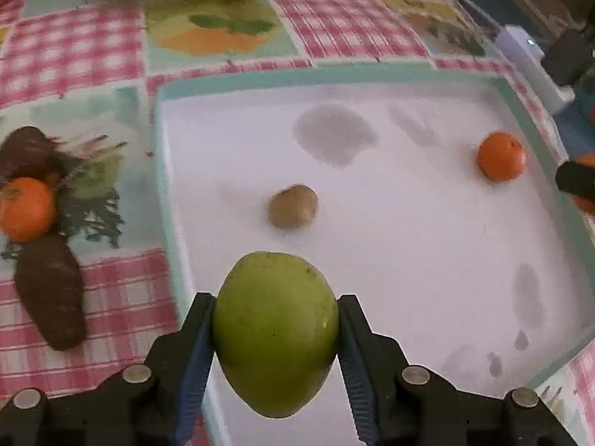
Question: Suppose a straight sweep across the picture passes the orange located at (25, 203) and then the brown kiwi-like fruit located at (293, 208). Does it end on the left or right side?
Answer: right

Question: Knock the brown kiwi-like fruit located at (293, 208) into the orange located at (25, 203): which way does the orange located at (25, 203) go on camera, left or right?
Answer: left

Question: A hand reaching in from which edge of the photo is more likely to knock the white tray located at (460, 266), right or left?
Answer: right

